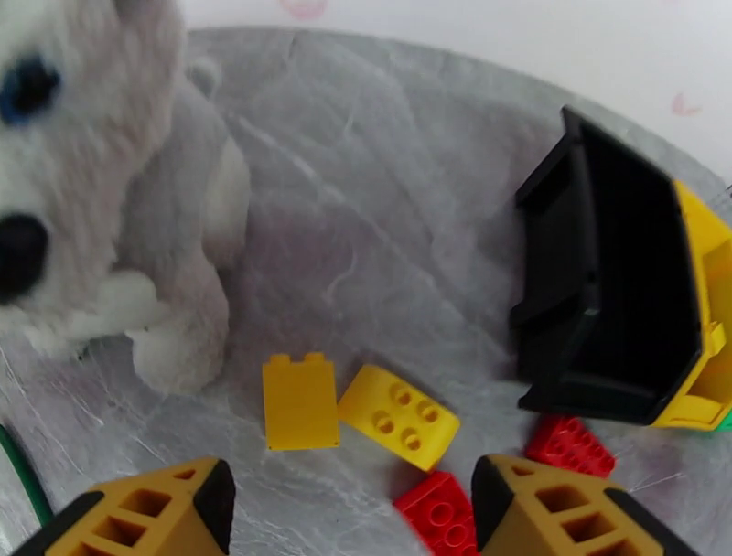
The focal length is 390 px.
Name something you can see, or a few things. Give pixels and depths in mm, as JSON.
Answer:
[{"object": "plush husky", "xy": [101, 209], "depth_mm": 61}]

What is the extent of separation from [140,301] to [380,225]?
0.155 meters

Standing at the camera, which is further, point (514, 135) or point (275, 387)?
point (514, 135)

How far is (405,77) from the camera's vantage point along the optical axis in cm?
28.9

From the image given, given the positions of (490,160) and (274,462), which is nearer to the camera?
(274,462)

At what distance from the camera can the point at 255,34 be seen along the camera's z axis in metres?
0.287

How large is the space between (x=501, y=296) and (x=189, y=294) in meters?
0.181

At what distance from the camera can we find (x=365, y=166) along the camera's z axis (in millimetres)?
247

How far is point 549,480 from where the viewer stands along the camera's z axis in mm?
69

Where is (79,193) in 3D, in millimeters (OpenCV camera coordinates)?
(-50, -17, 54)

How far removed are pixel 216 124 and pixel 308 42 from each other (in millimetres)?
187

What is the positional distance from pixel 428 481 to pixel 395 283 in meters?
0.112

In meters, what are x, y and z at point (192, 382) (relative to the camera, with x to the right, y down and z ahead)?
(-0.077, 0.046, 0.167)

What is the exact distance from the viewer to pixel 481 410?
0.203 m

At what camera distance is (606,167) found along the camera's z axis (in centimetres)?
21.8

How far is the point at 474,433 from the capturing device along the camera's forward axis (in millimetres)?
198

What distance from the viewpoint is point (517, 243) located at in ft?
0.808

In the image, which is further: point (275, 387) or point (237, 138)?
point (237, 138)
